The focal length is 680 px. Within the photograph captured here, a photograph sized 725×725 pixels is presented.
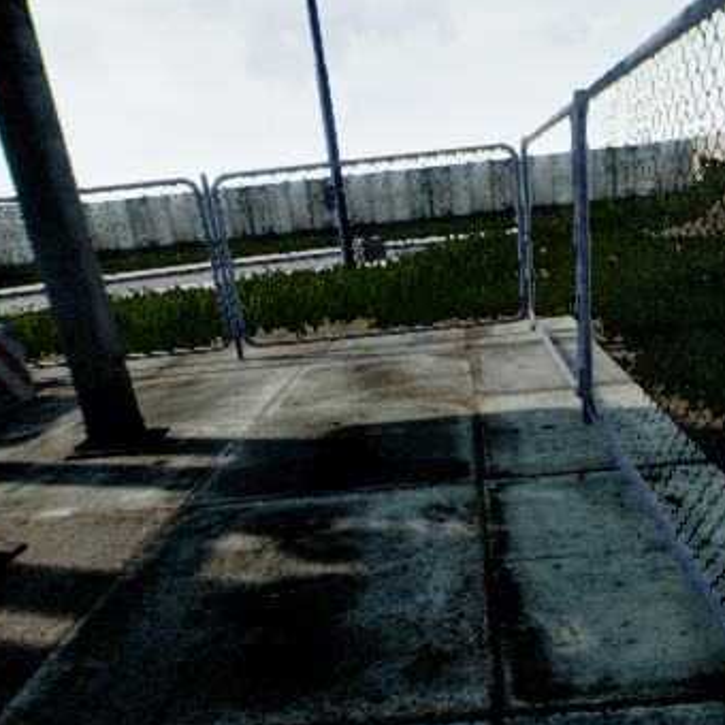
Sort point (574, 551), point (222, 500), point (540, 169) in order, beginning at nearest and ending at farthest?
point (574, 551), point (222, 500), point (540, 169)

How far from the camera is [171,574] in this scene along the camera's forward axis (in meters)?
3.56

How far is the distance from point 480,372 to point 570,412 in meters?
1.71

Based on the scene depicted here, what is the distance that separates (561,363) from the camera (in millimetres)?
5972

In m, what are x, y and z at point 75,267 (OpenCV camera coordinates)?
(-2.08, -0.65, 5.54)

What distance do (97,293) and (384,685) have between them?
168 inches

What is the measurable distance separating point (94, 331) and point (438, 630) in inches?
156

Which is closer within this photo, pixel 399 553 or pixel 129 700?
pixel 129 700

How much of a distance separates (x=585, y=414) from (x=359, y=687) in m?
3.08

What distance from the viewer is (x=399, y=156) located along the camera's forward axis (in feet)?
27.1

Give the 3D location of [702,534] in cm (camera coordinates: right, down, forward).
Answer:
(168, 85, 309)

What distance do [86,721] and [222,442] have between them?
10.6 feet

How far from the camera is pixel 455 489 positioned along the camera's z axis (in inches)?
160

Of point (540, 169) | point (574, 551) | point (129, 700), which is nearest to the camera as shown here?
point (129, 700)

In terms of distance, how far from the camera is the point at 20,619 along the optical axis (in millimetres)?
3349

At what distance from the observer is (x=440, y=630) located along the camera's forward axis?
8.82 ft

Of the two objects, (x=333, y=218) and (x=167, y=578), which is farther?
(x=333, y=218)

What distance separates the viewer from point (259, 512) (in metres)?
4.17

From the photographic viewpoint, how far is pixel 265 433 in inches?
227

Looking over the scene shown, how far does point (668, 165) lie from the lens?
132 feet

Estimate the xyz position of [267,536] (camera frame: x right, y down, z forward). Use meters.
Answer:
(-0.51, 0.99, 3.83)

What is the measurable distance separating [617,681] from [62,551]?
3.19m

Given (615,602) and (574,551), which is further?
(574,551)
